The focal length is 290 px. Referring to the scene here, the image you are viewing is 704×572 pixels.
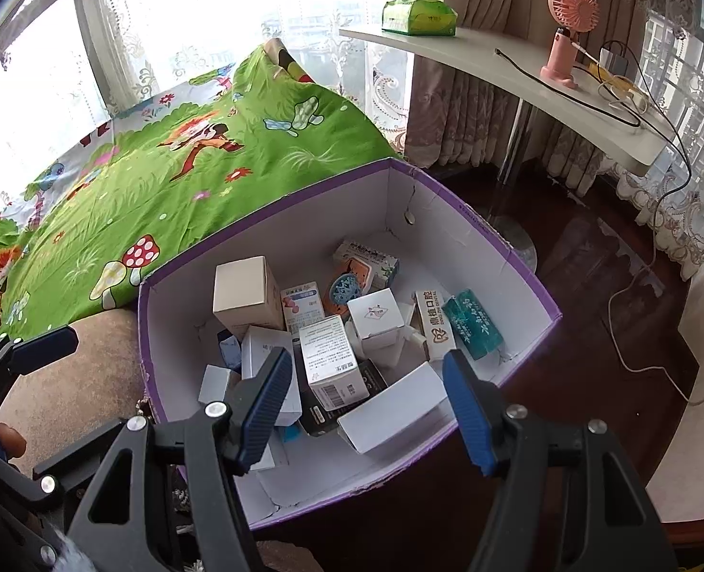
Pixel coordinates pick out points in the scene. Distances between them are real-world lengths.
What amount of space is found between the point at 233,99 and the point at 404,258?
427 millimetres

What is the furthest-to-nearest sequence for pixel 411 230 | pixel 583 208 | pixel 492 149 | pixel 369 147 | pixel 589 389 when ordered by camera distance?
pixel 583 208
pixel 492 149
pixel 589 389
pixel 411 230
pixel 369 147

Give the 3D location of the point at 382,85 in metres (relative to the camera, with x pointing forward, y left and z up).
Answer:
(0.831, -0.095, 0.684)

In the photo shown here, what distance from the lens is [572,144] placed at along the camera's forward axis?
3.014ft

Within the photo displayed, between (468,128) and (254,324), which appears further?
(468,128)

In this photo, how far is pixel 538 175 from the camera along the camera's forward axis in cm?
128.4

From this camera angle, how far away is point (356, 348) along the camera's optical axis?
26.0 cm

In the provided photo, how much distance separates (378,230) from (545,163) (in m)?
1.272

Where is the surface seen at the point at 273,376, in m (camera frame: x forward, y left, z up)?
(0.099, 0.028, -0.032)

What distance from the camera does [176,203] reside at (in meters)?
0.304

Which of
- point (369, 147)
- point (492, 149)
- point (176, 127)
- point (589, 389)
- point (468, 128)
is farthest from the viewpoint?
point (492, 149)

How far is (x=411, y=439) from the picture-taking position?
0.816 feet

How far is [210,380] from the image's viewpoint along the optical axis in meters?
0.251

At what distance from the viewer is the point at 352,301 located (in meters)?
0.262

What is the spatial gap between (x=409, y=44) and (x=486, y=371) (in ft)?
1.667

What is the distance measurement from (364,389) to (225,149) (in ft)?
1.197

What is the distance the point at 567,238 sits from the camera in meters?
1.066

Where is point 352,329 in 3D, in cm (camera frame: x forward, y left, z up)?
(28.3, -0.1, -4.2)

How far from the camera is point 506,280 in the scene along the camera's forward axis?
238 mm

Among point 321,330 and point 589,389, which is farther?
point 589,389

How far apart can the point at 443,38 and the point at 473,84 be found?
497 millimetres

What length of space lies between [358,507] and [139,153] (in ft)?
3.170

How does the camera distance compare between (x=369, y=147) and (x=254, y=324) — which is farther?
(x=369, y=147)
